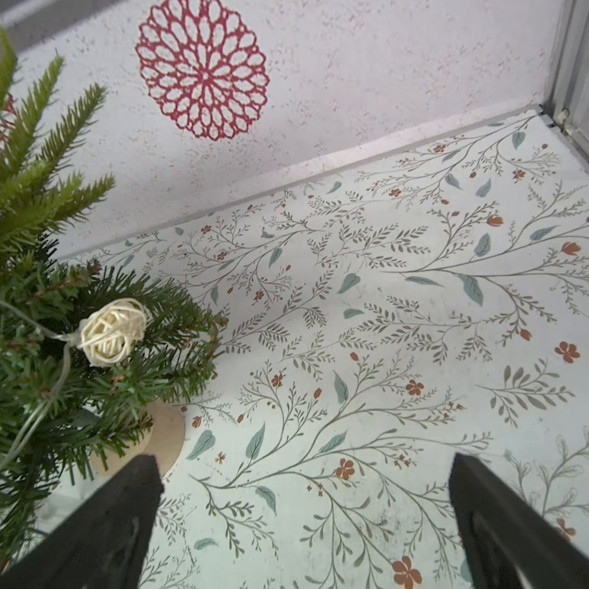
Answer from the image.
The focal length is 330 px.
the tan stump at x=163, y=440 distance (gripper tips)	28.2 cm.
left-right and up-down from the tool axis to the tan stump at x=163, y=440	Left: 14.1 cm; down: 18.1 cm.
